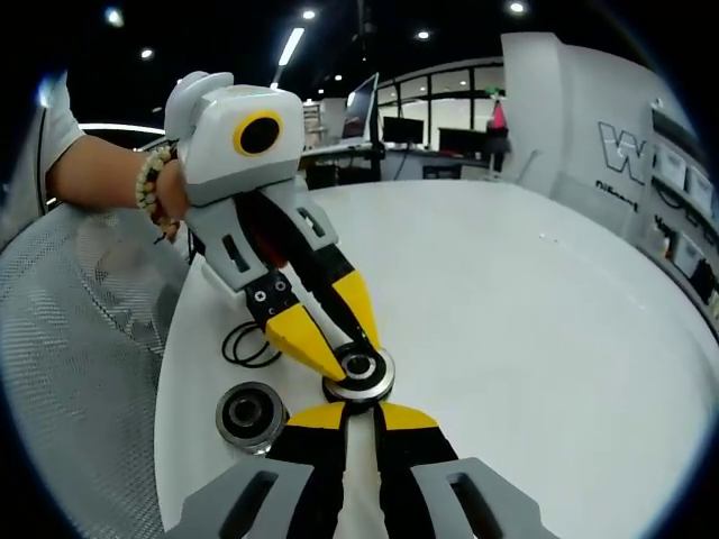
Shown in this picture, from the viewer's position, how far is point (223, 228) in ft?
0.354

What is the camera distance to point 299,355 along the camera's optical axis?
11.1cm

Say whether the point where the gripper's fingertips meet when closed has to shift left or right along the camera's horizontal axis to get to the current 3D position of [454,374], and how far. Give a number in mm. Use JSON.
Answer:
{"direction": "right", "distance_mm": 58}

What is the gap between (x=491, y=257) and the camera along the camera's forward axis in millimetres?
276

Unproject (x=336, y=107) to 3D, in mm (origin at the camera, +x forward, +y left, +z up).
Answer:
(3726, 520, 3534)

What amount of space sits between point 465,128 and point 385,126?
142.3cm

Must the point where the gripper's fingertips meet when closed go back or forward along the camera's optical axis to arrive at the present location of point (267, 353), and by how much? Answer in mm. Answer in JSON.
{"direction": "forward", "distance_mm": 34}

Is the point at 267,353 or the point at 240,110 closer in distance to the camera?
the point at 240,110

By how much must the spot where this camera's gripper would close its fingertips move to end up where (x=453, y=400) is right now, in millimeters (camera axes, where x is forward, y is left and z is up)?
(1, -52, -10)

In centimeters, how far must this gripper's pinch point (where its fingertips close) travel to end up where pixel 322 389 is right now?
2.9

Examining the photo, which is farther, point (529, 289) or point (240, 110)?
point (529, 289)

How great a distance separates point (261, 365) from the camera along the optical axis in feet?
0.486

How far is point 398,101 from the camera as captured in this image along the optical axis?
335.7 cm

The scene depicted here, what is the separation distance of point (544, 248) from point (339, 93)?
5.002m

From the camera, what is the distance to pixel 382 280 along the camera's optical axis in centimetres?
23.5

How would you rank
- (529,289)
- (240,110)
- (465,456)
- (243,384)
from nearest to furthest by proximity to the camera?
(240,110) → (465,456) → (243,384) → (529,289)

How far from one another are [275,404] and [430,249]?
0.250m

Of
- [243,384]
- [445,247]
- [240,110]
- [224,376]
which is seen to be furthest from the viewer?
[445,247]

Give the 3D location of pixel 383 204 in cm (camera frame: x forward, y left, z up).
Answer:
(45.2, -4.2, 15.9)

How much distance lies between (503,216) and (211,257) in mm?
522

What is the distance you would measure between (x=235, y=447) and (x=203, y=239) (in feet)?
0.384

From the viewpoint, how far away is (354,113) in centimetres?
67.1

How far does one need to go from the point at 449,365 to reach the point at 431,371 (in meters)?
0.014

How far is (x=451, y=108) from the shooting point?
264.8cm

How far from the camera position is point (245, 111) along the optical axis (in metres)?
0.074

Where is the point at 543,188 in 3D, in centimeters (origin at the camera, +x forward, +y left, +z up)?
(138.3, -145.6, 78.2)

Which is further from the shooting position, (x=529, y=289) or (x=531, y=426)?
(x=529, y=289)
